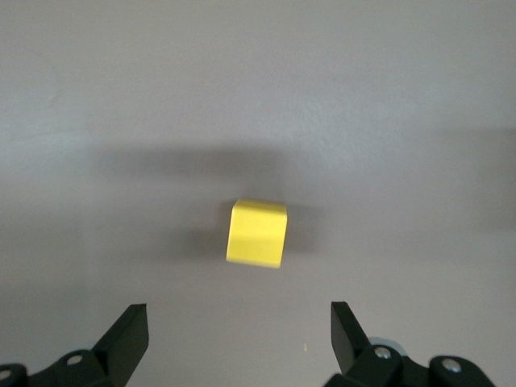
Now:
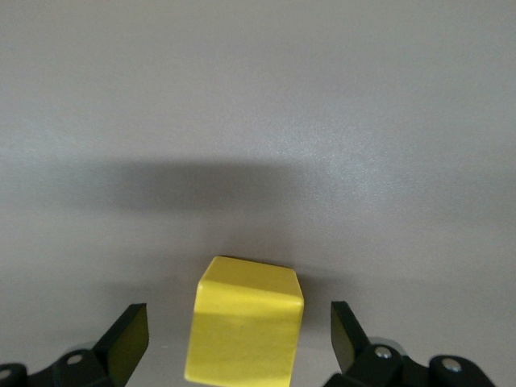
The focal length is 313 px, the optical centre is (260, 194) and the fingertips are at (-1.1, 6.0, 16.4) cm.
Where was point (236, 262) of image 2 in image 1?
[251, 200]
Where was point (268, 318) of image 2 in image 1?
[269, 226]
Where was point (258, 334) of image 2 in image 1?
[264, 235]
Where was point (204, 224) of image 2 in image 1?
[226, 183]
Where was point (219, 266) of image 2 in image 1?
[242, 201]
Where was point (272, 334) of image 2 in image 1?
[271, 234]
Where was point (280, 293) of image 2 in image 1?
[275, 214]
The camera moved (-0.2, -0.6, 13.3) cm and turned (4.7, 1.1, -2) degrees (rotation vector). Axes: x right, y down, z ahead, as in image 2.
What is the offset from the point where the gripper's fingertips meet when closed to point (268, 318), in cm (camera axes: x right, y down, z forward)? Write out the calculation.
In image 1: (269, 226)
Lens distortion: small
Without the rotation = (269, 226) rotated by (-4.7, -1.1, 2) degrees = (261, 252)
Disparity in y = 252 - 318 = -66 px
Pixels from centre = 252 - 194 = 58 px
Depth = (focal length · move down - pixels from centre · move ahead) / disparity = (313 · (-0.6) - 58 · 13.3) / (-66) = (-187.8 - 771.4) / (-66) = -959.2 / (-66) = 14.5 cm
Right of the camera = (x - centre x) · depth / focal length = (268 - 260) · 14.5 / 313 = 0.4 cm
Down from the camera = (y - centre y) · depth / focal length = (318 - 194) · 14.5 / 313 = 5.7 cm
From the fingertips = (right, down, depth) - fingertips = (0.4, 5.7, 14.5) - (-1.1, 6.0, 16.4) = (1.5, -0.3, -1.9) cm
Would closing now pinch that exact spot? yes
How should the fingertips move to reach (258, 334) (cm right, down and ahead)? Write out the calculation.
In image 1: (264, 235)
Lens distortion: small
Without the rotation = (264, 235) rotated by (-4.7, -1.1, 2) degrees = (256, 261)
Disparity in y = 261 - 334 = -73 px
Pixels from centre = 261 - 194 = 67 px
Depth = (focal length · move down - pixels from centre · move ahead) / disparity = (313 · (-0.6) - 67 · 13.3) / (-73) = (-187.8 - 891.1) / (-73) = -1078.9 / (-73) = 14.8 cm
Right of the camera = (x - centre x) · depth / focal length = (258 - 260) · 14.8 / 313 = -0.1 cm
Down from the camera = (y - centre y) · depth / focal length = (334 - 194) · 14.8 / 313 = 6.6 cm
From the fingertips = (right, down, depth) - fingertips = (-0.1, 6.6, 14.8) - (-1.1, 6.0, 16.4) = (1.0, 0.6, -1.6) cm
Would closing now pinch that exact spot? yes
